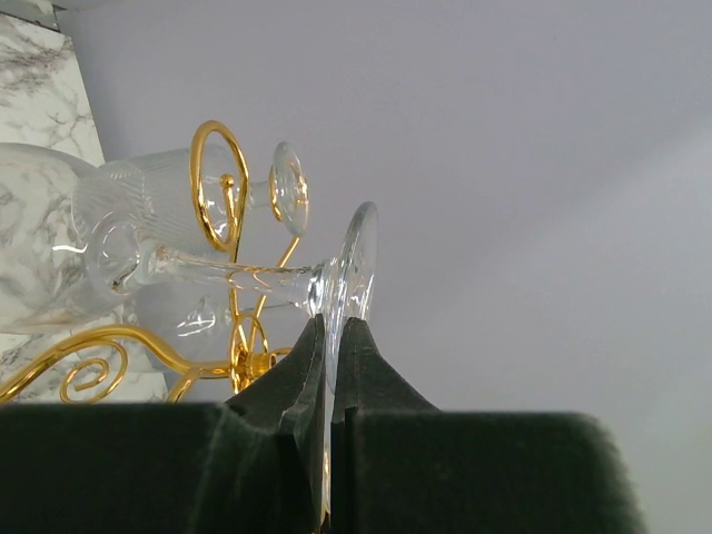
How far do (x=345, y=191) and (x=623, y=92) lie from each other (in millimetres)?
382

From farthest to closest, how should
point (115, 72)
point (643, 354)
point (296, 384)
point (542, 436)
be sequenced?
point (643, 354)
point (115, 72)
point (296, 384)
point (542, 436)

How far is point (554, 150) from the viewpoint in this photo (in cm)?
57.8

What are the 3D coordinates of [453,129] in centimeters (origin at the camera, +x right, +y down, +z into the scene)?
(12.7, -19.2, 58.6)

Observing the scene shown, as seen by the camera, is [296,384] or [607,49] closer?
[296,384]

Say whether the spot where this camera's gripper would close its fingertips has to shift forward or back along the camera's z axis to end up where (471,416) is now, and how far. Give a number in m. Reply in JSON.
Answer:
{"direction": "back", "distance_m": 0.116}

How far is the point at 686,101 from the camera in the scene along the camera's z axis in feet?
1.779

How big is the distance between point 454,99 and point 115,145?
0.483m

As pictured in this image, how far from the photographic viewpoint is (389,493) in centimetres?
2.9

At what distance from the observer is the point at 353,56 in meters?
0.573

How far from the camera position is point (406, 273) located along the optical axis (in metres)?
0.652

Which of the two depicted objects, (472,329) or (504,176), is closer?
(504,176)

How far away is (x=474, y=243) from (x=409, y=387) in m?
0.568

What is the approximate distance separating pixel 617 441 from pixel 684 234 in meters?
0.342

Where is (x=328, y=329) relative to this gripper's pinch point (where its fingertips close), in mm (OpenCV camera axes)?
(-2, -2, -22)

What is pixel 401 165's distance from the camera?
608 millimetres

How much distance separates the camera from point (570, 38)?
21.23 inches

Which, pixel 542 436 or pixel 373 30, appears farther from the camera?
pixel 373 30

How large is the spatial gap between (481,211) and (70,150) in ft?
1.792

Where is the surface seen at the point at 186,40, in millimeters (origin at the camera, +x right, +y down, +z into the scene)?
(-234, -314, 585)

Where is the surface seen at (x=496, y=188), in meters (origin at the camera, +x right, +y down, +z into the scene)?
(0.191, -0.116, 0.602)

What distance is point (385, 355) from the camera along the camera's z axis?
695 mm

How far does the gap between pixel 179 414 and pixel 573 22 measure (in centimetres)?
65.7

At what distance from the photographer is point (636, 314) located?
2.064 feet

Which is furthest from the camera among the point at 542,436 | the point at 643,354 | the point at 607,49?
the point at 643,354

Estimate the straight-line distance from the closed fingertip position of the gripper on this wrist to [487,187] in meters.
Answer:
0.508

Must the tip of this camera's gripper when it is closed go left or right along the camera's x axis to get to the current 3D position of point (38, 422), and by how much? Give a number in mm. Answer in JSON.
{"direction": "left", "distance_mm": 18}
